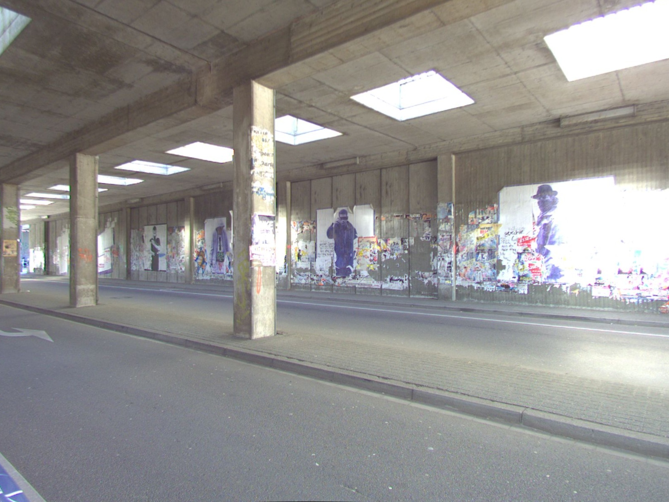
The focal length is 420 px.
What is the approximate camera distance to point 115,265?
27.1 m

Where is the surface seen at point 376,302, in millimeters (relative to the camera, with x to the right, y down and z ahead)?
(1348, 1611, 13460)

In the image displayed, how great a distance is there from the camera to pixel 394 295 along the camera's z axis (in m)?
14.6

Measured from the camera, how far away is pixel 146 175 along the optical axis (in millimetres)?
17334

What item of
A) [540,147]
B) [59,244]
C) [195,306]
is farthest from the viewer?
[59,244]

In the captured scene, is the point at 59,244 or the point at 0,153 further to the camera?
the point at 59,244

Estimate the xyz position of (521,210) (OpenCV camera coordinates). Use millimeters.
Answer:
(5240, -1106, 12078)

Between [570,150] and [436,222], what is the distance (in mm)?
4101

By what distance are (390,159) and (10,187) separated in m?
14.4

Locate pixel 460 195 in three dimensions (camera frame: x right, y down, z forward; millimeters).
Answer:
(3891, -1673, 13127)

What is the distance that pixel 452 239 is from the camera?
515 inches

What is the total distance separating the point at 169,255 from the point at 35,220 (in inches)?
883

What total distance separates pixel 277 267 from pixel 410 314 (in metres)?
4.90

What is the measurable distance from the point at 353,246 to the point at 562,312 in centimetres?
713

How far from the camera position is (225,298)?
1528cm

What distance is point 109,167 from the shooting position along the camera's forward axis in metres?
15.5

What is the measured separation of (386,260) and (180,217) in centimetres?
1321

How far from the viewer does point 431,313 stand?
11.2 m

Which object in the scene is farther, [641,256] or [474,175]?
[474,175]

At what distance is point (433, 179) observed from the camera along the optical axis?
1373cm

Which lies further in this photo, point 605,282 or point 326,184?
point 326,184

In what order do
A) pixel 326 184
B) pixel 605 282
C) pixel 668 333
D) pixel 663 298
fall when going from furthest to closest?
pixel 326 184 > pixel 605 282 > pixel 663 298 > pixel 668 333

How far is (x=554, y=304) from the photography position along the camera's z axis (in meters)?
11.6
